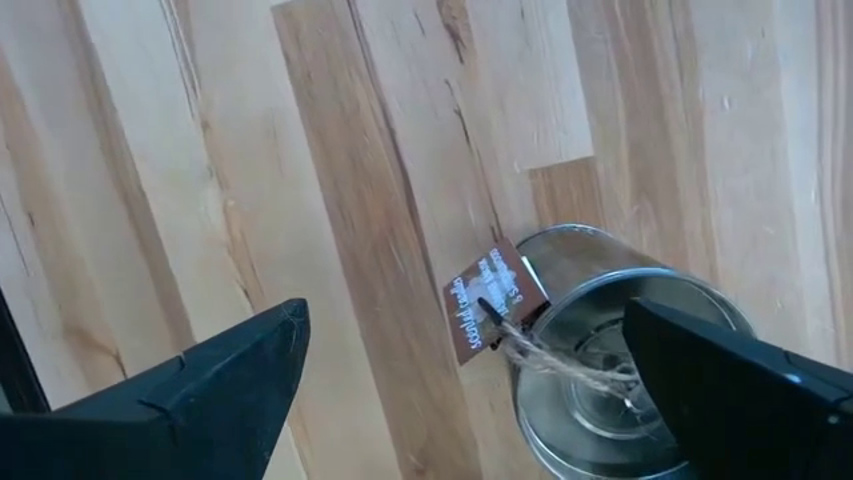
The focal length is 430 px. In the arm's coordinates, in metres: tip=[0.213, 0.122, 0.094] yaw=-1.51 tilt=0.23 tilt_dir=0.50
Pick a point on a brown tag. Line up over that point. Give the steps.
Brown tag: at (492, 300)
Going straight down, the gripper lands at: (477, 265)
Offset right in the image ≈ 0.006 m
Offset up in the image ≈ -0.007 m
Image right, in the arm's axes = (cos(yaw), sin(yaw)) = (cos(-1.51), sin(-1.51)) = (0.061, -0.998)
Image up, in the arm's axes = (-sin(yaw), cos(yaw)) = (0.998, 0.061)
Move = offset right × image right + offset up × image up = 0.006 × (0.061, -0.998) + (-0.007) × (0.998, 0.061) = (-0.007, -0.006) m
Target = tip + move = (0.213, 0.122) + (-0.007, -0.006) = (0.206, 0.116) m
Length of the move = √((-0.007)² + (-0.006)²) = 0.009 m
Lined up to begin with (within 0.02 m)? 0.009 < 0.02, so yes
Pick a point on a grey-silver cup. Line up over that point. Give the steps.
Grey-silver cup: at (613, 367)
Going straight down, the gripper lands at: (477, 265)
Offset right in the image ≈ 0.042 m
Offset up in the image ≈ -0.023 m
Image right, in the arm's axes = (cos(yaw), sin(yaw)) = (cos(-1.51), sin(-1.51)) = (0.061, -0.998)
Image up, in the arm's axes = (-sin(yaw), cos(yaw)) = (0.998, 0.061)
Move = offset right × image right + offset up × image up = 0.042 × (0.061, -0.998) + (-0.023) × (0.998, 0.061) = (-0.020, -0.043) m
Target = tip + move = (0.213, 0.122) + (-0.020, -0.043) = (0.193, 0.079) m
Length of the move = √((-0.020)² + (-0.043)²) = 0.047 m
Lined up to begin with (within 0.02 m)? 0.047 ≥ 0.02, so no
